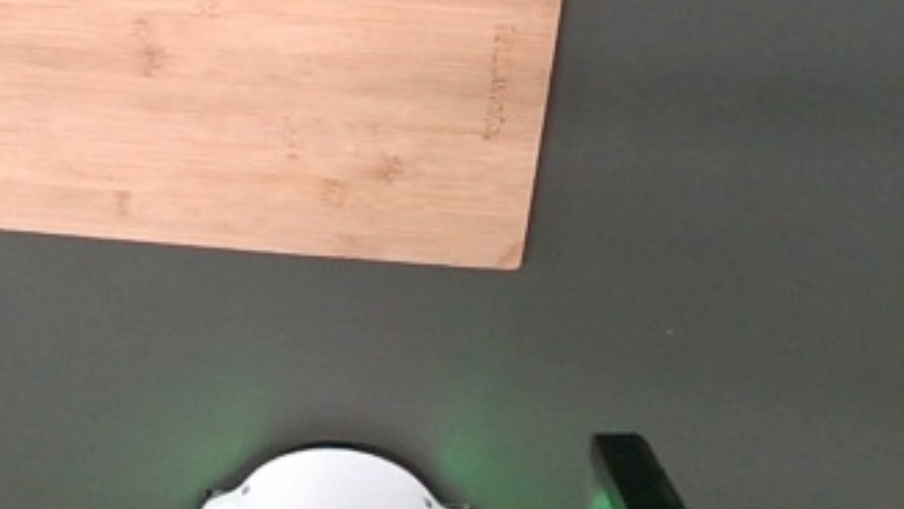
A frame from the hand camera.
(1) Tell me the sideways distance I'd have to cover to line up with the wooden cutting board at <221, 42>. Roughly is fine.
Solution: About 6 cm to the left.
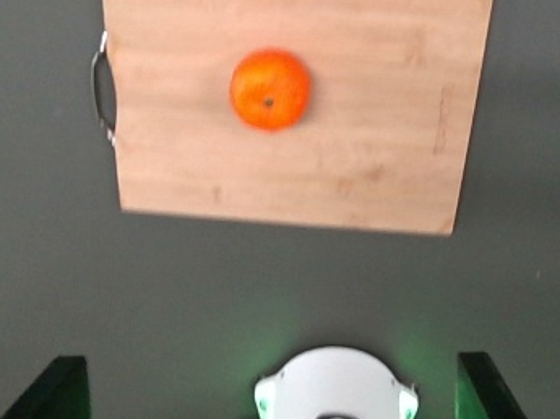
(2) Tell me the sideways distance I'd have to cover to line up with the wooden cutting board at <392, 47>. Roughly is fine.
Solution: About 8 cm to the right.
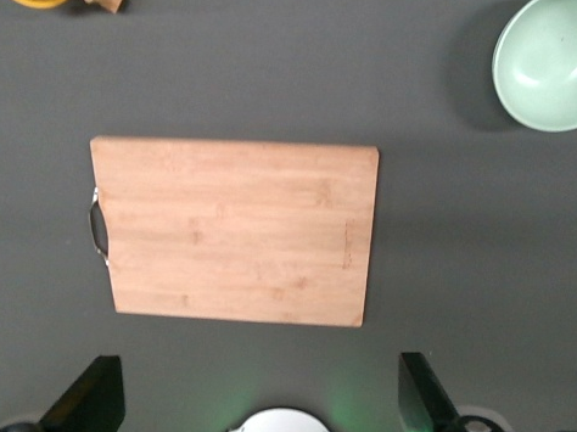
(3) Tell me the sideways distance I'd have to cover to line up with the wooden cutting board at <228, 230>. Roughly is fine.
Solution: About 7 cm to the left.
